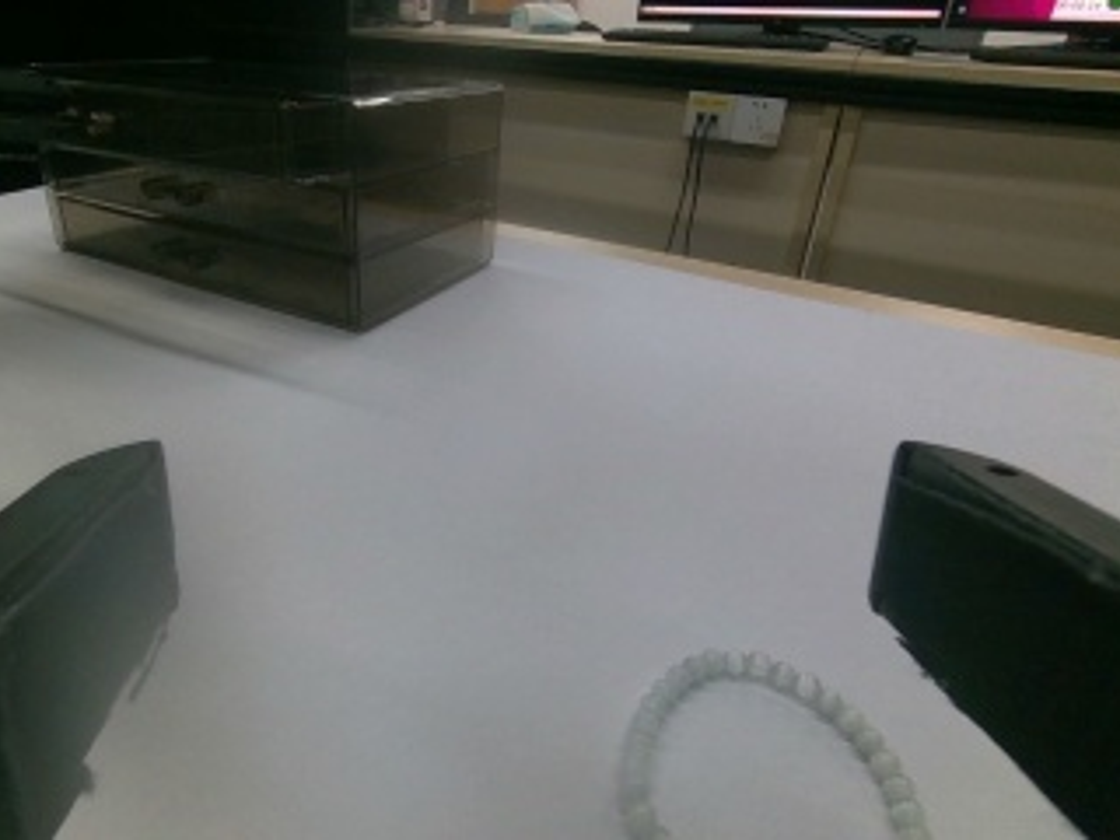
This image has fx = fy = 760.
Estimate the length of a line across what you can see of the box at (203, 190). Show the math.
Physical size ≈ 26.0 cm
Opposite edges: (45, 179), (496, 212)
Size in pixels = sqrt((496 - 45)^2 + (212 - 179)^2) = 452 px
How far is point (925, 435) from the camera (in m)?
0.290
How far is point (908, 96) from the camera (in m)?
1.240
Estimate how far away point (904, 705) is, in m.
0.178
